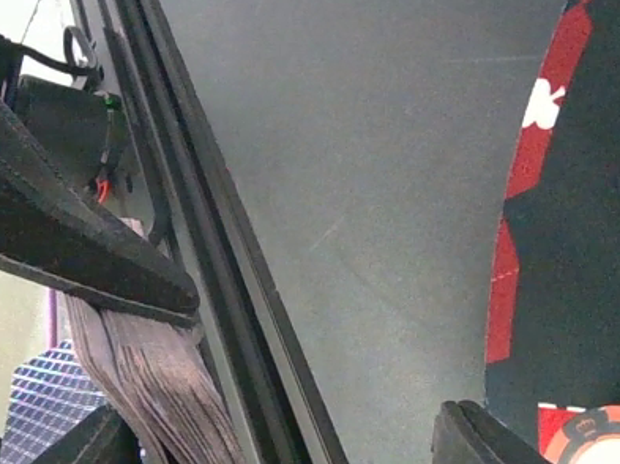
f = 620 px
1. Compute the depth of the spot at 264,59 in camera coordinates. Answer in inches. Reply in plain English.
Along the camera's viewing axis, the spot at 264,59 is 11.6 inches out.
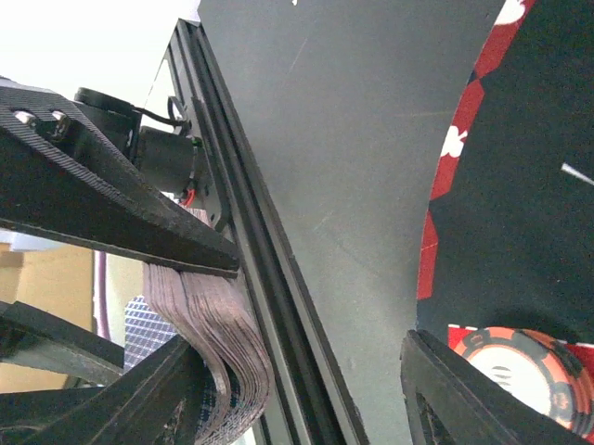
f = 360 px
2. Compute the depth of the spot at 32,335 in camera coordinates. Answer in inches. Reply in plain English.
Along the camera's viewing axis, the spot at 32,335 is 4.7 inches out.
